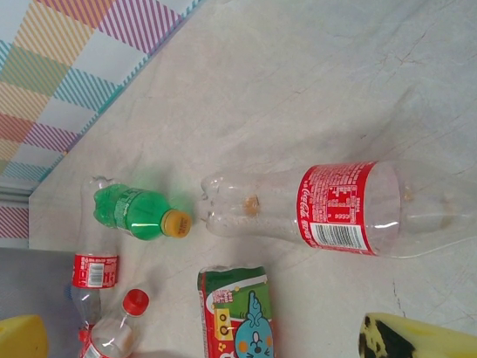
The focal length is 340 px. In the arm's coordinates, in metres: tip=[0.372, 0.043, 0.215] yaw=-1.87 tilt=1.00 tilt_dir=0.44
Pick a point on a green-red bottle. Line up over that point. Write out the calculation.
Green-red bottle: at (239, 342)
Spot straight below the gripper: (419, 297)
Gap right in the picture ~ -0.118 m
Gap up in the picture ~ -0.037 m
Picture right, in the arm's axes = (cos(yaw), sin(yaw)) = (cos(-1.87), sin(-1.87)) = (-0.295, -0.956)
Picture up, in the arm's axes = (-sin(yaw), cos(yaw)) = (0.956, -0.295)
Move = gap right * picture right + gap up * picture up = -0.118 * (-0.295, -0.956) + (-0.037) * (0.956, -0.295) = (-0.001, 0.124) m
Goal = tip + move = (0.372, 0.043) + (-0.001, 0.124) = (0.371, 0.167) m
Distance to move = sqrt((-0.001)**2 + 0.124**2) = 0.124 m
Lined up to begin with (within 0.02 m)? 0.124 >= 0.02, so no
